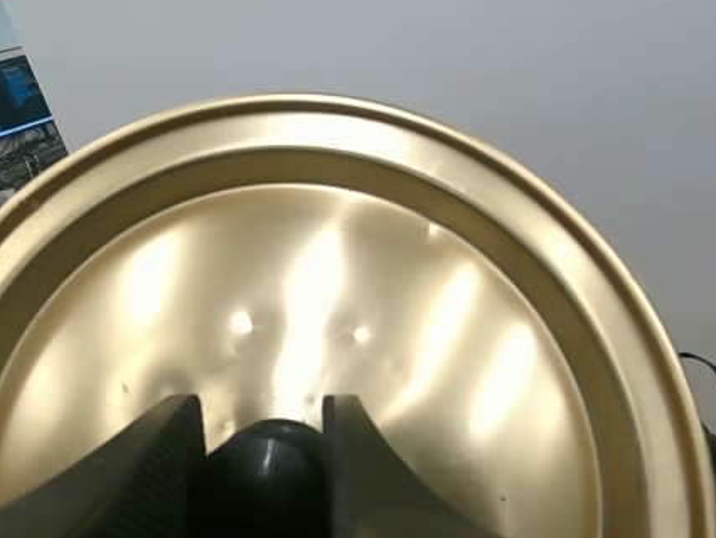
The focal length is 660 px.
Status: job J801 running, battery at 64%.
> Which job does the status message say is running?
The job running is J801.
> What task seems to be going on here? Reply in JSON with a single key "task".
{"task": "grasping or moving a lid by its knob"}
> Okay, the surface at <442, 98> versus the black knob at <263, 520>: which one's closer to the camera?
black knob at <263, 520>
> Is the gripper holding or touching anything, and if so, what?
It appears to have a dark, rounded knob between its fingers.
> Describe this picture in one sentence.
A shiny, round, gold-coloured metal object with a raised rim fills most of the view above a plain grey surface, with dark gripper fingers around a black knob at the bottom and part of a screen at the upper left.
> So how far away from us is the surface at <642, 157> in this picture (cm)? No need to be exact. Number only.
50
